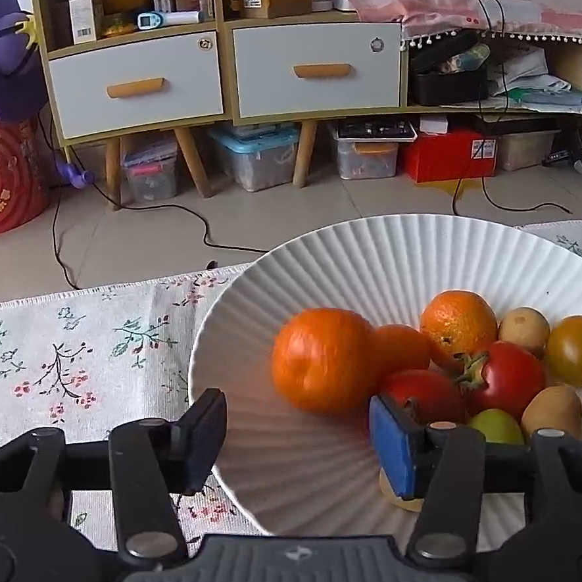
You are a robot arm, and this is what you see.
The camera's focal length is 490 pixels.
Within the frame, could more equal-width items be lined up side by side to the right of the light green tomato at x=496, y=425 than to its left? No
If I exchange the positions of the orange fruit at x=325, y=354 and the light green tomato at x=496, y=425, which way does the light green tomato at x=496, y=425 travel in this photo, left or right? Left
